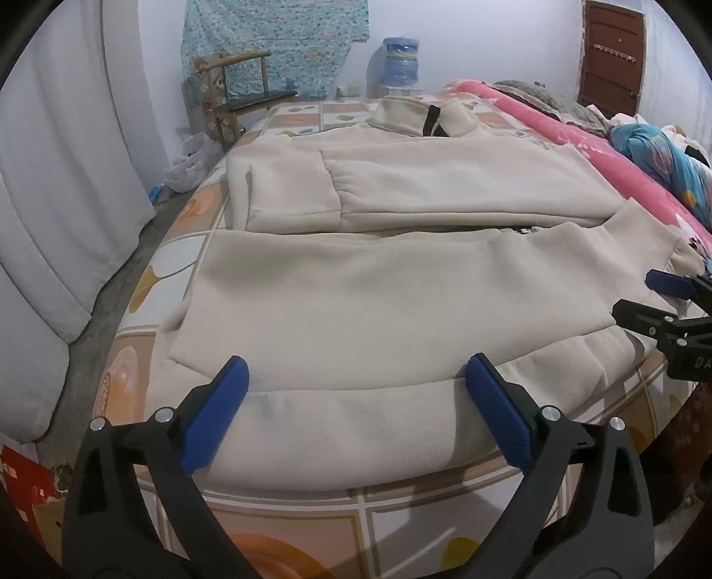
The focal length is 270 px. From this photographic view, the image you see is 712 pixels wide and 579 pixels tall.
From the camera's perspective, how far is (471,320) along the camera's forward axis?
0.443ft

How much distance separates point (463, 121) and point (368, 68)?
72.12 inches

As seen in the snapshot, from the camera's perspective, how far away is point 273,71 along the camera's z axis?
1.420m

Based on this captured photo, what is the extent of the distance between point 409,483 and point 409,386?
43 mm

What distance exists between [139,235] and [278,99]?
100.0 centimetres

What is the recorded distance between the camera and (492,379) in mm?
89

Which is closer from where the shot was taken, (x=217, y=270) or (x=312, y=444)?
(x=312, y=444)

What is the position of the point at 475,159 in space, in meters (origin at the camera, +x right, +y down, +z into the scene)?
(0.128, -0.139, 0.258)

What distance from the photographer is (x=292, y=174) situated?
0.708 feet

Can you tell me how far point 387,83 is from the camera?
1545 mm

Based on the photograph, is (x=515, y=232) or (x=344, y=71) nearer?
(x=515, y=232)

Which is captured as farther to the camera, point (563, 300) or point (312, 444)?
point (563, 300)

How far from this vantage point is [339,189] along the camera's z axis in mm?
198

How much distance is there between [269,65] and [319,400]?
2.129 meters

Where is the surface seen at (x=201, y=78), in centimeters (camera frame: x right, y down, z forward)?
(-101.1, -134.5, 116.4)

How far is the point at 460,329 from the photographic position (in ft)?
0.434

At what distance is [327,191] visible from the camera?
197 millimetres

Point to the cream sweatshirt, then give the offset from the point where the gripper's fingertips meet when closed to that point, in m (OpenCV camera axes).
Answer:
(401, 285), offset (0.024, -0.035, 0.023)
